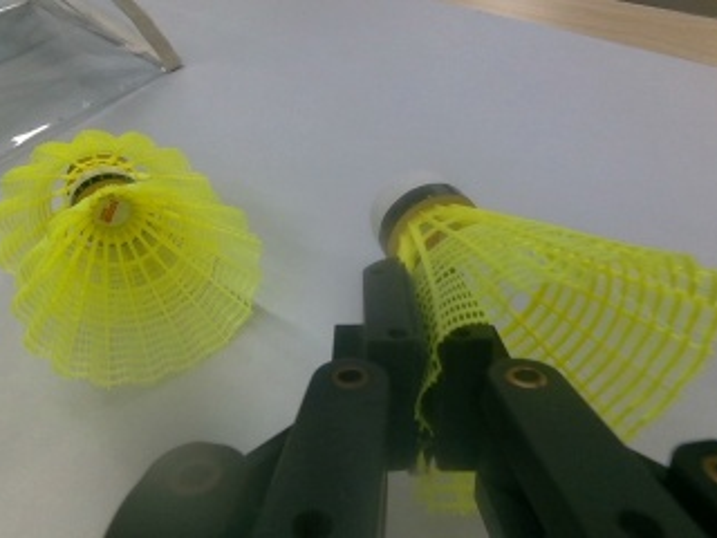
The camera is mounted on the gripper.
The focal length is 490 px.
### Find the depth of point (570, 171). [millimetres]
195

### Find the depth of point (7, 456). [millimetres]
143

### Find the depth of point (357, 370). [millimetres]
71

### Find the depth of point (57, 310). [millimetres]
137

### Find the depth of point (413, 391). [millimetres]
77

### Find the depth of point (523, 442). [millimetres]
58

